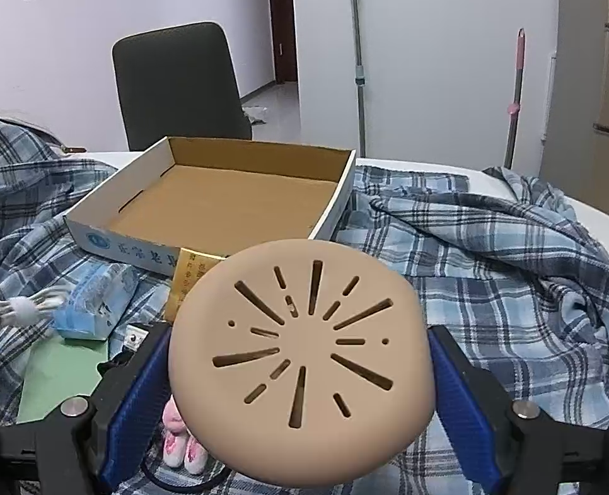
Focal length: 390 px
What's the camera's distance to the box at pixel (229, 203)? ~15.6 in.
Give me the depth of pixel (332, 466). ~3.2 in.
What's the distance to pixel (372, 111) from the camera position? ~54.8 in.
